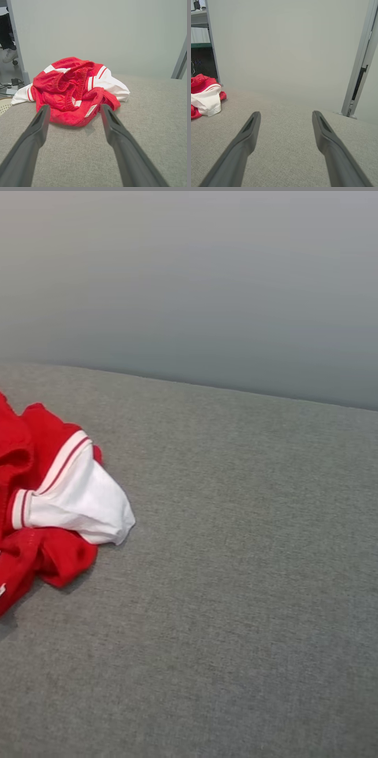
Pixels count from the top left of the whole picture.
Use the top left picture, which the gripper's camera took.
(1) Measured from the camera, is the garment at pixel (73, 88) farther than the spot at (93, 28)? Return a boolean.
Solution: false
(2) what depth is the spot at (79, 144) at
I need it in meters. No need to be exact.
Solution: 0.23 meters
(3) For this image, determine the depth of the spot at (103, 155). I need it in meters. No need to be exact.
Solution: 0.21 meters
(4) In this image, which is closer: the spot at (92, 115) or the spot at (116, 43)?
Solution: the spot at (92, 115)
